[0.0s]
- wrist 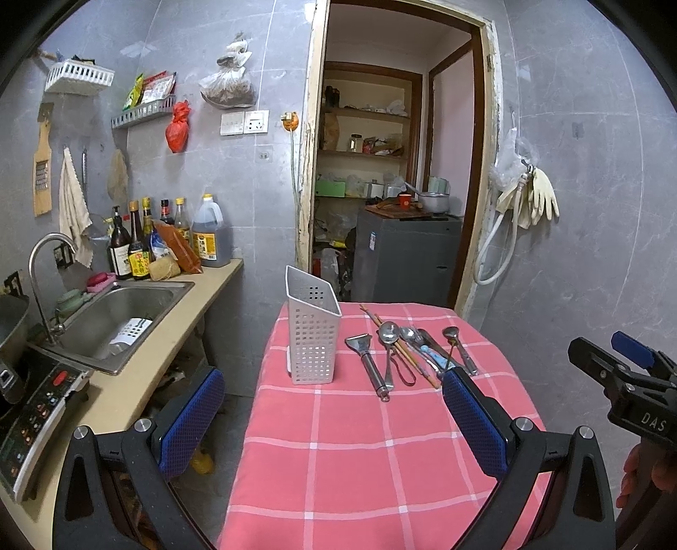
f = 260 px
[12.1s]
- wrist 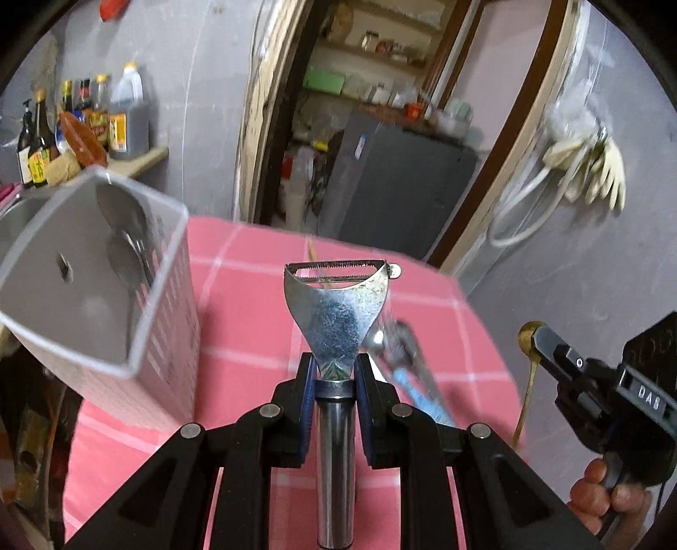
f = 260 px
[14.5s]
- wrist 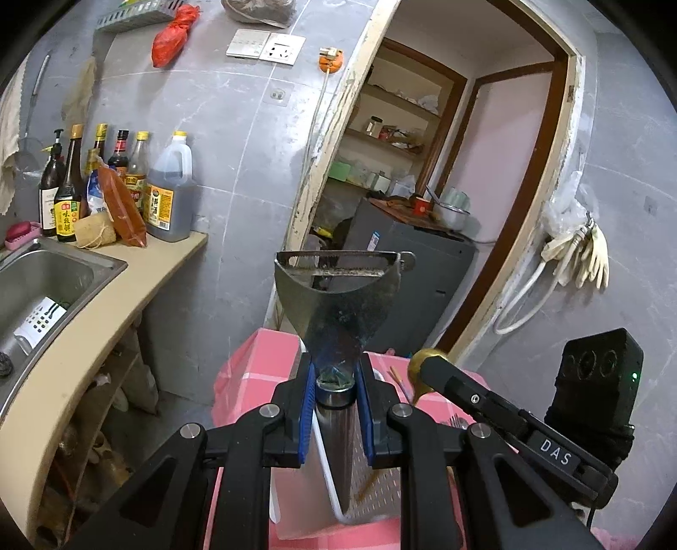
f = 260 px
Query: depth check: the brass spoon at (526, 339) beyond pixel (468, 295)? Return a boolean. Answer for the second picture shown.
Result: false
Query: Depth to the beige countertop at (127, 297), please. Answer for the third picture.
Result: 0.320 m
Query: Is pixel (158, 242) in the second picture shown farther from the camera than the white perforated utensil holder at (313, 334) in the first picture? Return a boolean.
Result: false
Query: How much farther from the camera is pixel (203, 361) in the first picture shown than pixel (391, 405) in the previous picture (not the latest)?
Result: 0.864 m
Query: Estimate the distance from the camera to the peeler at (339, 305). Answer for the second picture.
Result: 0.117 m
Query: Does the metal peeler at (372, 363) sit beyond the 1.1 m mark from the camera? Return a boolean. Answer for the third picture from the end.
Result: false
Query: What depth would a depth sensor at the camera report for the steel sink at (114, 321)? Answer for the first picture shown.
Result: 0.637 m
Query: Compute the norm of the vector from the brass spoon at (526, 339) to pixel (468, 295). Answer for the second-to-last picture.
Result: 0.869 m
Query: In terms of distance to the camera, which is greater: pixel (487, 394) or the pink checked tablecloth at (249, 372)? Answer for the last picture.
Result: the pink checked tablecloth at (249, 372)
